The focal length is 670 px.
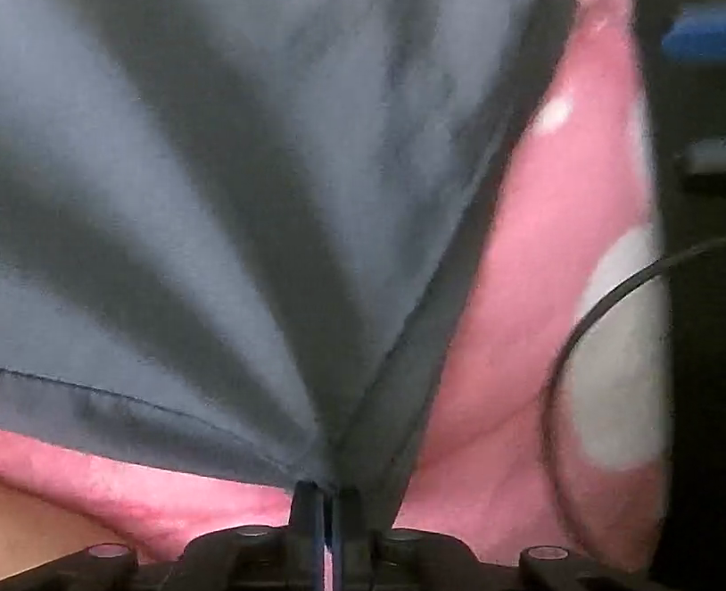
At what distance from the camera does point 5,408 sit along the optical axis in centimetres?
10.6

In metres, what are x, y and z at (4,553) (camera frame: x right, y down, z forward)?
(-0.068, 0.048, 0.107)

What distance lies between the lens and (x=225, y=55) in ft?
0.417

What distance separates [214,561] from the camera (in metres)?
0.091

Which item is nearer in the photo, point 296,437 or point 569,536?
point 296,437

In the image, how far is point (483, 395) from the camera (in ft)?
0.628

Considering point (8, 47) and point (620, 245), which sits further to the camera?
point (620, 245)

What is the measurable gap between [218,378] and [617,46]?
0.181m

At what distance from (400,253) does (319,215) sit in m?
0.027

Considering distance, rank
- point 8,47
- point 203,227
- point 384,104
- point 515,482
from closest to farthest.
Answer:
point 8,47 → point 203,227 → point 384,104 → point 515,482

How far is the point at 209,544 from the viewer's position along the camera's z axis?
9.8 cm

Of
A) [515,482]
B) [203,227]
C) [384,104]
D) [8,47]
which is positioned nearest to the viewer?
[8,47]

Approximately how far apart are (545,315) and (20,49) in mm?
161

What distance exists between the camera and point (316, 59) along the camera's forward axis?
0.461 feet

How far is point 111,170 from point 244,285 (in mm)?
34

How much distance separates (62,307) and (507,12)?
138mm

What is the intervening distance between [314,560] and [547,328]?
123 mm

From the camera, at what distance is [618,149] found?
0.214m

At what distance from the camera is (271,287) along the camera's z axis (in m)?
0.135

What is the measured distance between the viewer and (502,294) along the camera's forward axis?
0.196 metres

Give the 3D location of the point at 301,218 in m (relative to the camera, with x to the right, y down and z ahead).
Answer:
(-0.013, -0.016, 0.141)

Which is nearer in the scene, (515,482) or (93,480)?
(93,480)

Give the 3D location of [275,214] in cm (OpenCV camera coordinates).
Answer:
(-1.8, -1.7, 13.6)
